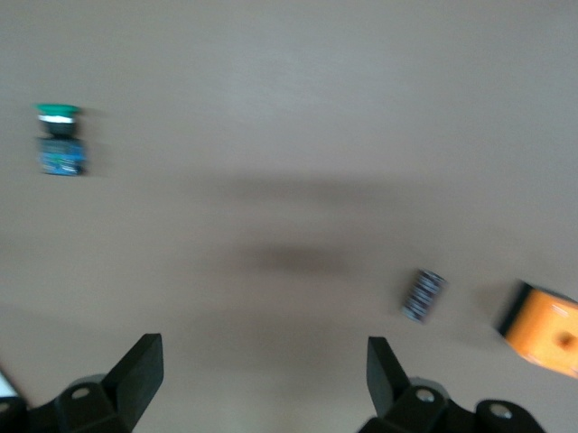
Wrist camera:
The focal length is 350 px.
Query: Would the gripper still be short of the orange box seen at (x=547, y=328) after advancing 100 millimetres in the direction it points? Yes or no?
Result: yes
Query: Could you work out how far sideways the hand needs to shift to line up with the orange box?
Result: 314 millimetres right
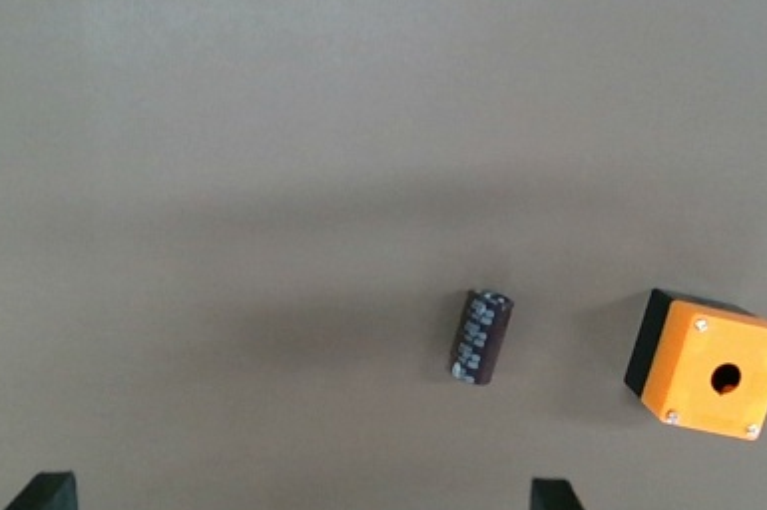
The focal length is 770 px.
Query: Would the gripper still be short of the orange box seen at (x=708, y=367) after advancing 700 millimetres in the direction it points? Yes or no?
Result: no
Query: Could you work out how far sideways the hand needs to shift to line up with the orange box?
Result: 245 millimetres right
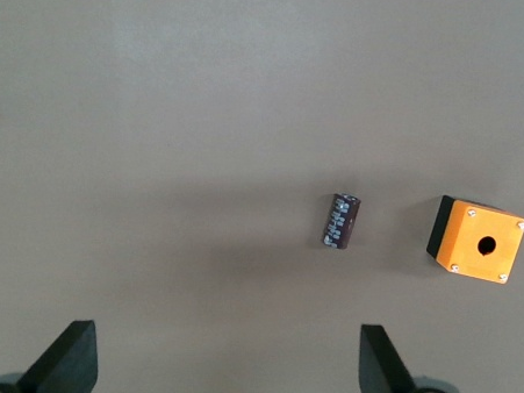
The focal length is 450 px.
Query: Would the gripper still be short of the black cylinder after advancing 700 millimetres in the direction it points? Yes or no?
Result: no
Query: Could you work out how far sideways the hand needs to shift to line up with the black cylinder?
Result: 107 millimetres right
